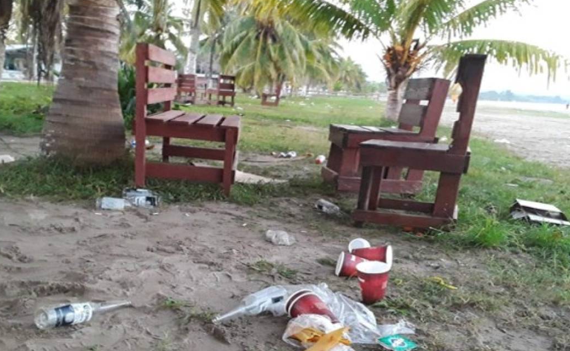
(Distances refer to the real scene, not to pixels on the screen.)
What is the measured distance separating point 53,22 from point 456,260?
5975mm

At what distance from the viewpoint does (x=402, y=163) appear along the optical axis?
141 inches

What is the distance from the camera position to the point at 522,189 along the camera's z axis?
17.4ft

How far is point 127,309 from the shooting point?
2.11 m

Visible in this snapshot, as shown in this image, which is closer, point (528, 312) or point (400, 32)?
point (528, 312)

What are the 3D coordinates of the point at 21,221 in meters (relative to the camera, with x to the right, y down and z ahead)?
(-1.80, 0.32, 3.10)

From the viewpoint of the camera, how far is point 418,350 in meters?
1.96

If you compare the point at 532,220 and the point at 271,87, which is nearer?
the point at 532,220

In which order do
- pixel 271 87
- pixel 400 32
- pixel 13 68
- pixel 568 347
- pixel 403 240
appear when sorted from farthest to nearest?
pixel 13 68 > pixel 271 87 > pixel 400 32 > pixel 403 240 > pixel 568 347

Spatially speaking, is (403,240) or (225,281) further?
(403,240)

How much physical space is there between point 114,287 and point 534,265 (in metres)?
2.69

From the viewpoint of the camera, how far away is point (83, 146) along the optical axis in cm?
417

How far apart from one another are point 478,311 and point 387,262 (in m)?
0.53

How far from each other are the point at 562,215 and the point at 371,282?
2599 mm

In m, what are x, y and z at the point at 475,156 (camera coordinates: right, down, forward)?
(3.24, -0.32, 7.67)

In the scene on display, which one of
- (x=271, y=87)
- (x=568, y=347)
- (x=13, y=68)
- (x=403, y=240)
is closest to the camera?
(x=568, y=347)

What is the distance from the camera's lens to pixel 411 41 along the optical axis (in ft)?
36.4

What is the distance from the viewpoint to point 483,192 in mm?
4940

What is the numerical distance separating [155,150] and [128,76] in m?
2.42

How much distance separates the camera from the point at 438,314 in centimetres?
230

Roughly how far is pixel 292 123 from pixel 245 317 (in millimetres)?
10230

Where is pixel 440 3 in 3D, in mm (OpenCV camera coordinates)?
(3173, -3516, 9162)

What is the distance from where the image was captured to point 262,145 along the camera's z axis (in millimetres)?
7339
